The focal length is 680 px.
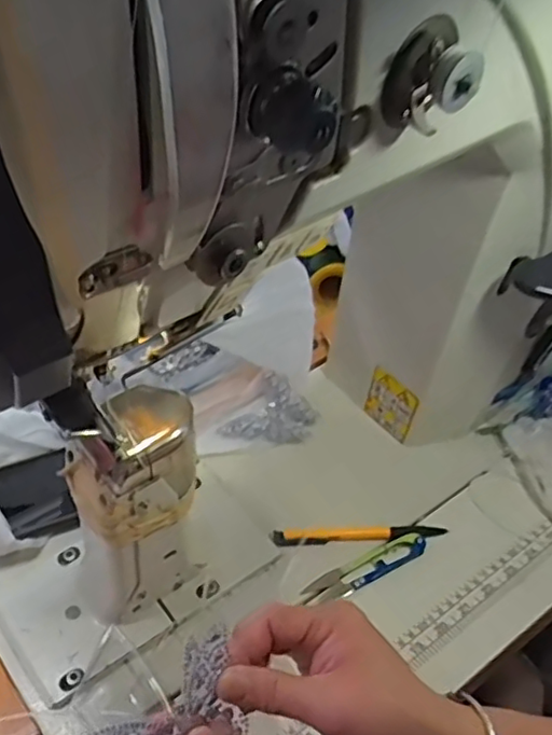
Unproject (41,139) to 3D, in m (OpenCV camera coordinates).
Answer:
(-0.068, -0.065, 0.200)

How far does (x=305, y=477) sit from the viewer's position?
57.7 cm

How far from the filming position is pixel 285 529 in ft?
1.76

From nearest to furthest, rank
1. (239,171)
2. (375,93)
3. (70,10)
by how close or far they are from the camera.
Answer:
1. (70,10)
2. (239,171)
3. (375,93)

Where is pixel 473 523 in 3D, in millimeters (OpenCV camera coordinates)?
(160, 129, 555)

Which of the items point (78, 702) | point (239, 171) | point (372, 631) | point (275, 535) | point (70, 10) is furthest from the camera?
point (275, 535)

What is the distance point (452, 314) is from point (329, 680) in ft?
0.94

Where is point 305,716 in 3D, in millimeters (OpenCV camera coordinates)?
(14, 166, 307)

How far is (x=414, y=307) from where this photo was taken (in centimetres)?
53.1

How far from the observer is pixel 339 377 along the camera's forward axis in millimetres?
640

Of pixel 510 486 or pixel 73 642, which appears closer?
pixel 73 642

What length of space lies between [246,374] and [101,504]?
0.28 meters

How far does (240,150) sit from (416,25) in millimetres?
85

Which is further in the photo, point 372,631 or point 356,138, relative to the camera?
point 372,631

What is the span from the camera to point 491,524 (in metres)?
0.55

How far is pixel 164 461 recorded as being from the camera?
373mm

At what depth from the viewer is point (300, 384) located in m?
0.62

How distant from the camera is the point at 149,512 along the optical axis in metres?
0.39

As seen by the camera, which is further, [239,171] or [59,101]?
[239,171]

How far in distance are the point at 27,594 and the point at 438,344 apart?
362 millimetres

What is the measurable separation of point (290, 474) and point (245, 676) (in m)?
0.27

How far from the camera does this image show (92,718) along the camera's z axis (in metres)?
0.42

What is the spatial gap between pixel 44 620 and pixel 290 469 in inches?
9.19
